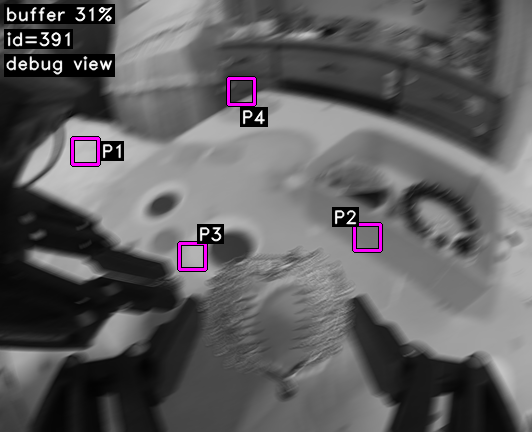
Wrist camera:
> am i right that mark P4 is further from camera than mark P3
yep
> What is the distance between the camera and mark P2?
18 centimeters
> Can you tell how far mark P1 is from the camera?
76 centimeters
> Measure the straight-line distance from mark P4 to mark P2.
112 centimeters
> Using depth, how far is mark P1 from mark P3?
91 centimeters
